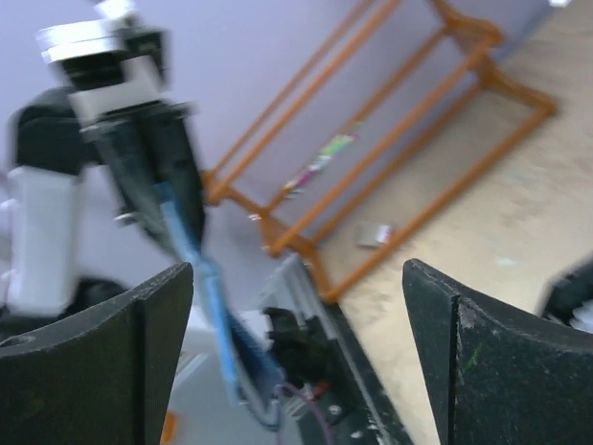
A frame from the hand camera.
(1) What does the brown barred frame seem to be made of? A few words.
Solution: Light brown wood
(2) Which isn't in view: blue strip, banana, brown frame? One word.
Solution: Banana
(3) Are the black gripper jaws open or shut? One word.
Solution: Open
(4) 3.5 centimetres — is pixel <54, 422> closer than that to the camera?
Solution: no
(5) Let me know the depth of the holder @ <226, 333>. [centimetres]
Solution: 23.8 centimetres
